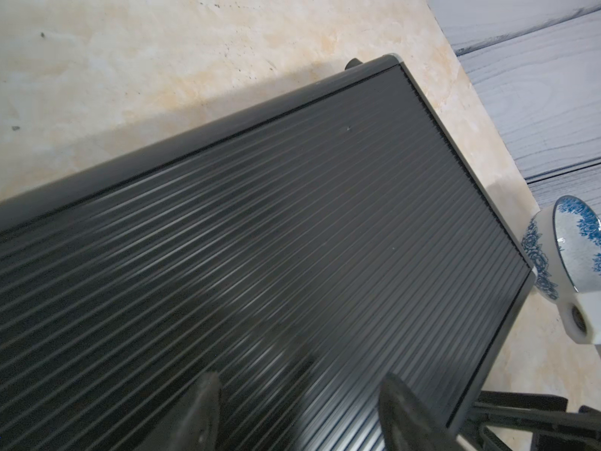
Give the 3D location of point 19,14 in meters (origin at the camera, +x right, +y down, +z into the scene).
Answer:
(-0.166, -0.116, 0.151)

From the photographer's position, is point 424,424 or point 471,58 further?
point 471,58

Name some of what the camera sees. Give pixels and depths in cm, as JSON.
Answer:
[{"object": "black ribbed case", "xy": [236, 233], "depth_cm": 11.9}, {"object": "blue patterned dish", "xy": [583, 241], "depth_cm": 30.0}]

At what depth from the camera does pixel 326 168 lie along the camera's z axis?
0.151 metres

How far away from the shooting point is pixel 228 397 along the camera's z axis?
0.098 metres

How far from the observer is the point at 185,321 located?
0.101m

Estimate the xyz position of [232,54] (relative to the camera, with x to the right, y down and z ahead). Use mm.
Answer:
(-55, -129, 211)

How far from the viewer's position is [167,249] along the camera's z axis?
0.347ft

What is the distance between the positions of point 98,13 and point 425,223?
0.840ft

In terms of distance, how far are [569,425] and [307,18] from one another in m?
0.346

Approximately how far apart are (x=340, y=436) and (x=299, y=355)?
1.52 inches

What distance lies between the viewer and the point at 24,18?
0.152 meters

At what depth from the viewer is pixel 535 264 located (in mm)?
260

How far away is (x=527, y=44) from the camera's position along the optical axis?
356 mm

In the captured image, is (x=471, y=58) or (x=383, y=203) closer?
(x=383, y=203)

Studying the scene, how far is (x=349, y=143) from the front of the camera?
6.44 inches

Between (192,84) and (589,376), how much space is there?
524 millimetres
